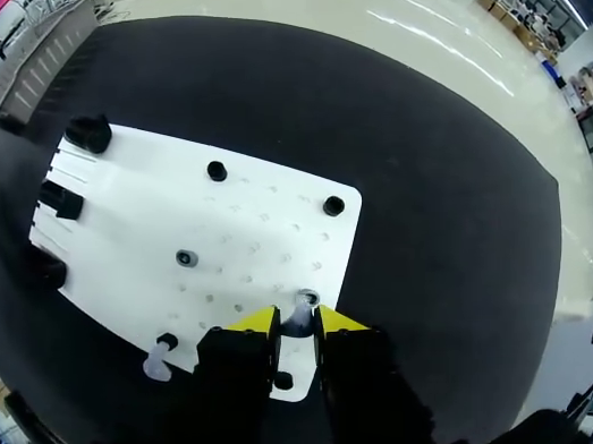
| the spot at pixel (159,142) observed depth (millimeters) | 159 |
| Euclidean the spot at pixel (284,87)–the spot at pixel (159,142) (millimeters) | 113 |
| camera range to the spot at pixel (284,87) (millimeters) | 183 |
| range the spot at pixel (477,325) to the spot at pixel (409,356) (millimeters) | 80 |
